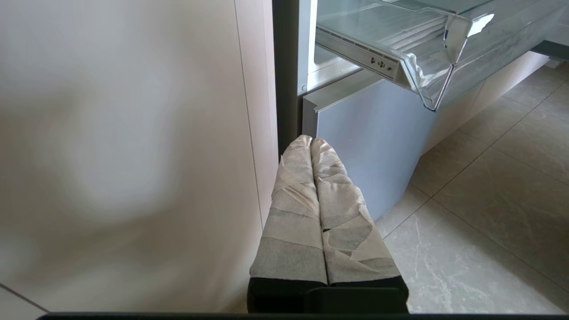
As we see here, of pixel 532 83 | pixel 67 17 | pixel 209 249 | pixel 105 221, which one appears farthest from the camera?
pixel 532 83

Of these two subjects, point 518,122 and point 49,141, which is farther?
point 518,122

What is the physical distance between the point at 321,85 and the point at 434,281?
0.937 metres

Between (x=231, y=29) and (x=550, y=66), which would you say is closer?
(x=231, y=29)

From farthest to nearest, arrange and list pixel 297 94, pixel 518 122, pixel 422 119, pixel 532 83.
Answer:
pixel 532 83 → pixel 518 122 → pixel 422 119 → pixel 297 94

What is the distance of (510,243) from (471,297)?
337 millimetres

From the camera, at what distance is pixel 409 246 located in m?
1.205

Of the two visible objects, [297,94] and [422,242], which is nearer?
[297,94]

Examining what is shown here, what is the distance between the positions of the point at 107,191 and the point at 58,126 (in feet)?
0.428

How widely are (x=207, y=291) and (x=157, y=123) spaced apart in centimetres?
60.3

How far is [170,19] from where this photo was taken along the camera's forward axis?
0.365m

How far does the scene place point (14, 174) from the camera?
35.5 cm

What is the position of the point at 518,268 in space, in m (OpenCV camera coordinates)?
(0.923, 0.417, 1.138)

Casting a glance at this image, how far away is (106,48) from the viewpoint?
13.37 inches

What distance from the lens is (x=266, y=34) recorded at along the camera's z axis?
478 mm

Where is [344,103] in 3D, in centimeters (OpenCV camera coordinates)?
(12.0, -11.9, 58.6)

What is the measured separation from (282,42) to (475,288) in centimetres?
114.9

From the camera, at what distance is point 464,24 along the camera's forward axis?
0.362 metres

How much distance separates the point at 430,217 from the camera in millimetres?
1299

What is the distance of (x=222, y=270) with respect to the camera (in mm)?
829

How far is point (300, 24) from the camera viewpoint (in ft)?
1.597

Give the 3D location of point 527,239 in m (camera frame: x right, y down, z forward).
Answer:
(1.032, 0.326, 1.226)

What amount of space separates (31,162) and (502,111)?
7.387 ft
